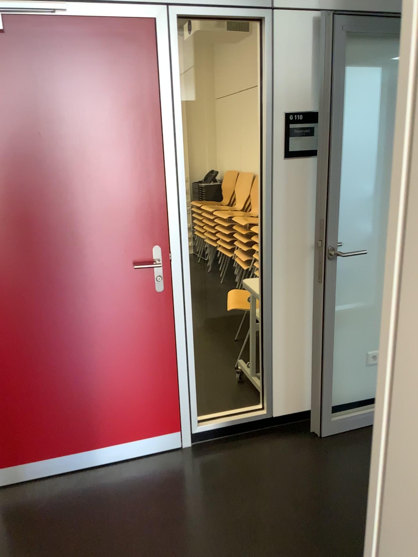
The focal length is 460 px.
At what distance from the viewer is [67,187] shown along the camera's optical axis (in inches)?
78.6

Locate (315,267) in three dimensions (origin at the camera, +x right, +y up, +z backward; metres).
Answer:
(0.56, 0.02, -2.40)

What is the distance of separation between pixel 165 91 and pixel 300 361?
5.14 ft

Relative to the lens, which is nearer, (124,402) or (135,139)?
(135,139)

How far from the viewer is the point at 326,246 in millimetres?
2391

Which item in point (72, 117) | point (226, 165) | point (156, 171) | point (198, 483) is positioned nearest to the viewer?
point (72, 117)

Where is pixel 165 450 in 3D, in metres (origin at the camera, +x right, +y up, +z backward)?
(-0.23, -0.94, -2.45)

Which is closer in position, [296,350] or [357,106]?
[357,106]

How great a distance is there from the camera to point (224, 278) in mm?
4758

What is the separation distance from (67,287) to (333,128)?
1447 millimetres

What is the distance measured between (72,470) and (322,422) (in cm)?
134

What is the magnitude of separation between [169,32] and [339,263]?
1.40 meters

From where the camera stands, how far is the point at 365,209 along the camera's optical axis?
2475 millimetres

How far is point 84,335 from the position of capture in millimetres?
2189

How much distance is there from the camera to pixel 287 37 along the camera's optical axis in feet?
6.86

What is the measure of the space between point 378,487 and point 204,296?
3.76 meters

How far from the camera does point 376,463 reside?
858mm

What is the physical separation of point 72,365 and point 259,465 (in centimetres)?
106

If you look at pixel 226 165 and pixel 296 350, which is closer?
pixel 296 350

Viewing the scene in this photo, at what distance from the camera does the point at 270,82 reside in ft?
7.10

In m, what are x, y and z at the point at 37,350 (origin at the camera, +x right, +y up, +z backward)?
(-0.79, -0.36, -2.14)

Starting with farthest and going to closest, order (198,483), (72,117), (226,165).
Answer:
(226,165) → (198,483) → (72,117)

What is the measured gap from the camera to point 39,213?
6.53 feet
